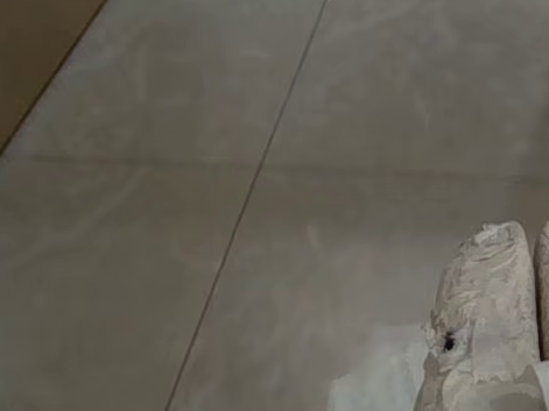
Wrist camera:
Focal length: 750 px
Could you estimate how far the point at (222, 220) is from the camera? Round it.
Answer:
Around 107 cm
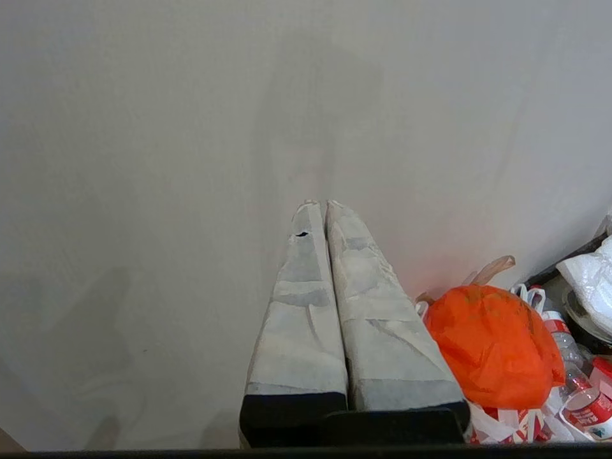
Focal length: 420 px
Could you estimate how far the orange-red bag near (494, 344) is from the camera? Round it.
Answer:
Around 58 cm
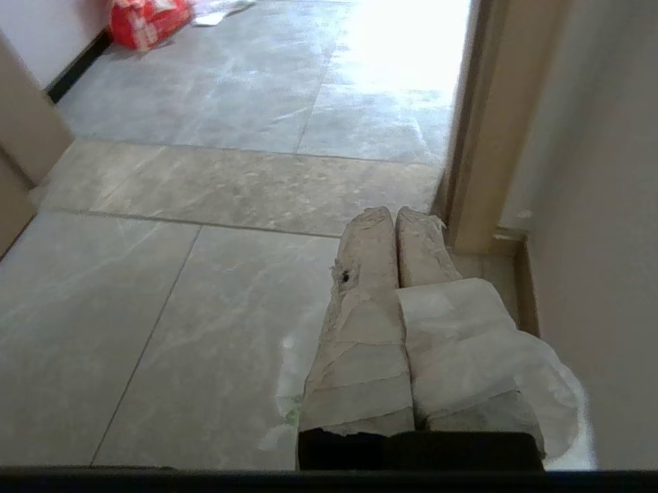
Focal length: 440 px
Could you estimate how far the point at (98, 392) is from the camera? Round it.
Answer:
Around 79 cm
